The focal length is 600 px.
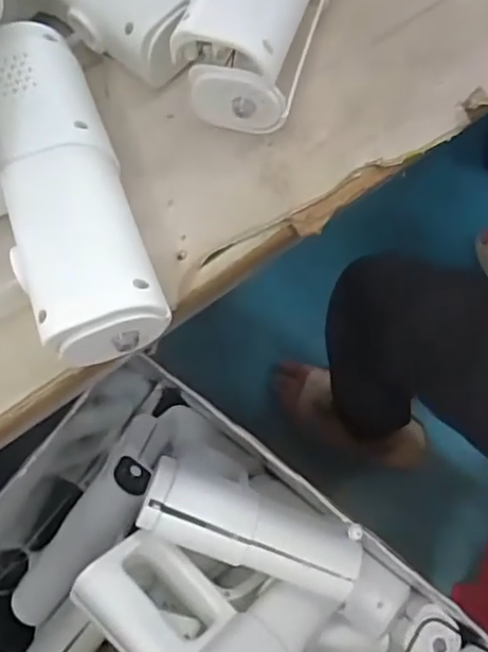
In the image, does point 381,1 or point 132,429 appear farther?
point 132,429

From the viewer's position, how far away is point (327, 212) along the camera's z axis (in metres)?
0.365

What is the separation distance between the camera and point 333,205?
36.5 centimetres

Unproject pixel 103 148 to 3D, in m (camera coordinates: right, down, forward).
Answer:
(-0.079, -0.101, 0.335)

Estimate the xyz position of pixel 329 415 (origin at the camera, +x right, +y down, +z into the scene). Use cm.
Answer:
(14.2, 14.3, 99.0)

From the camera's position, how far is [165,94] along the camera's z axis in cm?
39.6

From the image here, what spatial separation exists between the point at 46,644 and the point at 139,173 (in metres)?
0.542

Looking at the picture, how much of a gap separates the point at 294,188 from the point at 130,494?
1.445 feet

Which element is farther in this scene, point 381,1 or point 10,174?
point 381,1

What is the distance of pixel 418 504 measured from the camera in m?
0.975

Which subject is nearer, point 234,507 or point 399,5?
point 399,5

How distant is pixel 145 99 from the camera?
1.311 feet

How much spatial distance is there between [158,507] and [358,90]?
394mm

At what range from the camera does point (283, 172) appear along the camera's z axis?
0.374 meters

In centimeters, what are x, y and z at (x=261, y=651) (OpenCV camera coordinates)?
(1.7, 28.2, 54.9)

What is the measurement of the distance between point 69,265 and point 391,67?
0.829 feet

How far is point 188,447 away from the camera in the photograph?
2.301 ft

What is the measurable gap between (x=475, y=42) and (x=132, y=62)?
0.239 m

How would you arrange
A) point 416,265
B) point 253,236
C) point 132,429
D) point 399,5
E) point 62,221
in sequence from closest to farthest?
point 62,221 → point 253,236 → point 399,5 → point 416,265 → point 132,429

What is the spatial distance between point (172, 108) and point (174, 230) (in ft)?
0.305

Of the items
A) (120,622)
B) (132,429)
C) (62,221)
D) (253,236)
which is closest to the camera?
(62,221)

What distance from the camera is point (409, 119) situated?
37.8cm

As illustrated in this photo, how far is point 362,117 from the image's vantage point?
377mm
